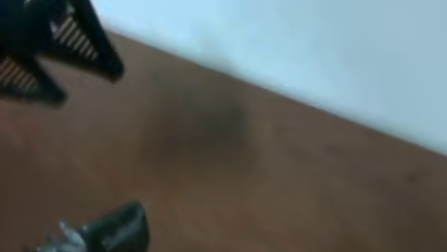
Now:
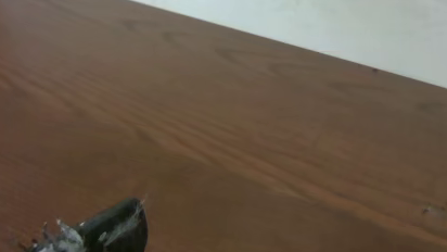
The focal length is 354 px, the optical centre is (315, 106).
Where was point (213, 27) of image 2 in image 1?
[227, 77]
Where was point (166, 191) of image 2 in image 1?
out of view
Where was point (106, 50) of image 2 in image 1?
[135, 114]
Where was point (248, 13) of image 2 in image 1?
[259, 66]
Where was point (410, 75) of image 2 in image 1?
[404, 131]
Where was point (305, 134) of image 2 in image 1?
[302, 210]
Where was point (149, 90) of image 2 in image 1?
[172, 163]
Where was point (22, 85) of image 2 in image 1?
[70, 162]
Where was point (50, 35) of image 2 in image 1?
[87, 97]
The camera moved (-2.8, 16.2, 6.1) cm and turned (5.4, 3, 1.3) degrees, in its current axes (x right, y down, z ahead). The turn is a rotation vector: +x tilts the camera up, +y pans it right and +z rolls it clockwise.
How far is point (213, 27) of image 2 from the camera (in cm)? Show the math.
In image 1: (227, 77)
Lens distortion: small
With the camera's turn undone = (227, 77) rotated by (-5.4, -3, -1.3) degrees = (207, 112)
Parallax in y = 112 - 27 = 85 px
Pixels from centre = 112 - 106 = 6 px
Depth = (focal length * move down - pixels from centre * move ahead) / parallax = (354 * 16.2 - 6 * 6.1) / 85 = (5734.8 - 36.6) / 85 = 5698.2 / 85 = 67.0 cm
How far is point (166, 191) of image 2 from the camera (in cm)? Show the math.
In image 1: out of view, so can't triangulate
Depth by eye ≈ 31.6 cm
